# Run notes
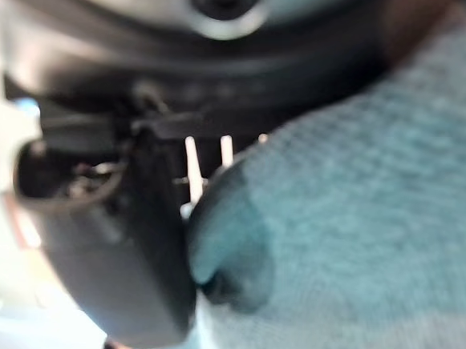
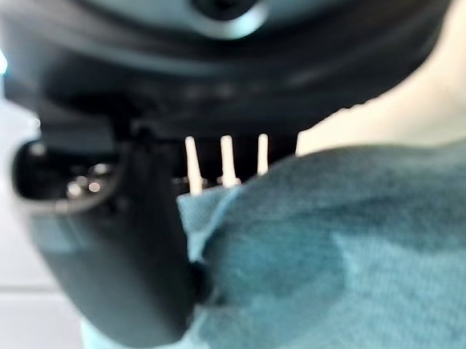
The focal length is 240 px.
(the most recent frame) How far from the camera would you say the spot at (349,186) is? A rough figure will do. Maybe 82 mm.
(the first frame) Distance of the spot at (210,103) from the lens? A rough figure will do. 62 mm, roughly.
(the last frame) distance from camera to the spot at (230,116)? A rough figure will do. 61 mm or so.
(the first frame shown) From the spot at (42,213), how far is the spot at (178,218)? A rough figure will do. About 32 mm apart.
